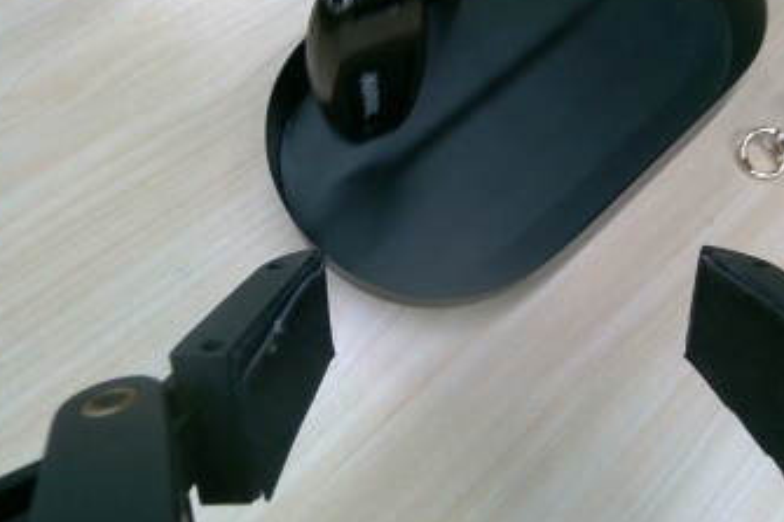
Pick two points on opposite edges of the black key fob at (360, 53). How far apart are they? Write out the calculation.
Real size ≈ 4.1 cm
Edges: (307, 53), (422, 53)
Size in the image = 422 - 307 = 115 px
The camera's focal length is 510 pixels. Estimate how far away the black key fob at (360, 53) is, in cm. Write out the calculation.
Distance = focal length * real size / size in the image = 510 * 4.1 / 115 = 18.2 cm
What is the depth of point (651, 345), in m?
0.247
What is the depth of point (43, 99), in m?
0.237
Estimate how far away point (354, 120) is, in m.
0.198
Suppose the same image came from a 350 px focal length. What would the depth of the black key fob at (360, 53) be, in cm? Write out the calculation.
Distance = focal length * real size / size in the image = 350 * 4.1 / 115 = 12.5 cm
